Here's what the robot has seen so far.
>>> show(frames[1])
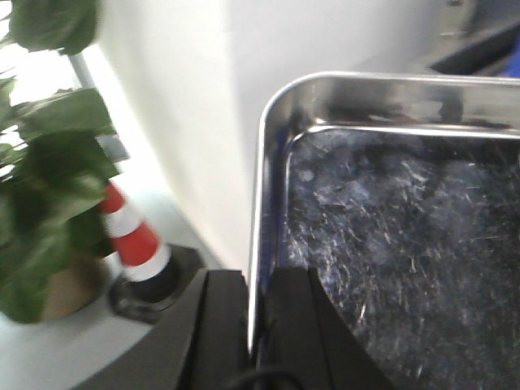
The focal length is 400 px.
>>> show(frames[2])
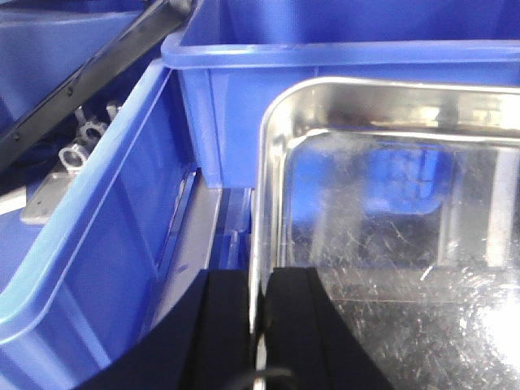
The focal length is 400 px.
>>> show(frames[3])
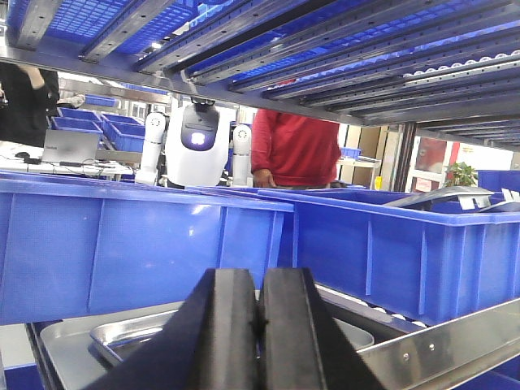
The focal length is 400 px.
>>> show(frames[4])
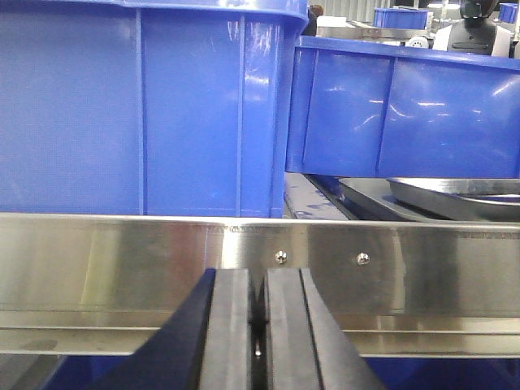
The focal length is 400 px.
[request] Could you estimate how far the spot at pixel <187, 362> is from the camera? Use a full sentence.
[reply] The camera is separated from the spot at pixel <187, 362> by 7.3 cm.
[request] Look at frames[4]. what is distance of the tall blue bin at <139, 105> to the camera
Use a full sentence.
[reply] From the lens, the tall blue bin at <139, 105> is about 28.3 cm away.
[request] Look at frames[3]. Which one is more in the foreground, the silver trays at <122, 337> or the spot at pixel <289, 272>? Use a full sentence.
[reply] Between the spot at pixel <289, 272> and the silver trays at <122, 337>, the nearer to the camera turns out to be the spot at pixel <289, 272>.
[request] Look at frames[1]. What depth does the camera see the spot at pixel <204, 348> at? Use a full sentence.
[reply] The depth at the spot at pixel <204, 348> is 8.2 cm.
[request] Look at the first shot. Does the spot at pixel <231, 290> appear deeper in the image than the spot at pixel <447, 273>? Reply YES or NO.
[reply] NO
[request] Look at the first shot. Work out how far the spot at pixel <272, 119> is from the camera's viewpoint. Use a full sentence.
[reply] The spot at pixel <272, 119> lies at roughly 18.4 cm from the camera.
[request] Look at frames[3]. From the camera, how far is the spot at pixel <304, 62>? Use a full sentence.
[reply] The spot at pixel <304, 62> is at a depth of 92.7 cm.
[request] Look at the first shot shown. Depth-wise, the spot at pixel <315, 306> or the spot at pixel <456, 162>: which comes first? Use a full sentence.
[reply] The nearer to the camera, of the spot at pixel <315, 306> and the spot at pixel <456, 162>, is the spot at pixel <315, 306>.
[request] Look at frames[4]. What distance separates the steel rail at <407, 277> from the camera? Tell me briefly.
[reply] The steel rail at <407, 277> sits 28.0 cm from the camera.
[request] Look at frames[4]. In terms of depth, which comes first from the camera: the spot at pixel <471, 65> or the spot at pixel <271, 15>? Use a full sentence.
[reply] Weighing the spot at pixel <471, 65> against the spot at pixel <271, 15> for camera distance, the nearer is the spot at pixel <271, 15>.
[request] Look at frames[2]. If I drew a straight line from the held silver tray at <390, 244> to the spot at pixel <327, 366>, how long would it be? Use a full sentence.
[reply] The Euclidean distance from the held silver tray at <390, 244> to the spot at pixel <327, 366> measures 18.4 cm.
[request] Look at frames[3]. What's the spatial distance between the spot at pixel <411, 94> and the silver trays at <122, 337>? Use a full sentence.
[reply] The segment joining the spot at pixel <411, 94> and the silver trays at <122, 337> has a length of 92.8 cm.
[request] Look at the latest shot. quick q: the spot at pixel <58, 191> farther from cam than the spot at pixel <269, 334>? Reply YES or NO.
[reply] YES
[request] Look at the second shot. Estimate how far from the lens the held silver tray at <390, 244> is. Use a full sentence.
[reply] The distance between the camera and the held silver tray at <390, 244> comes out to 24.4 cm.
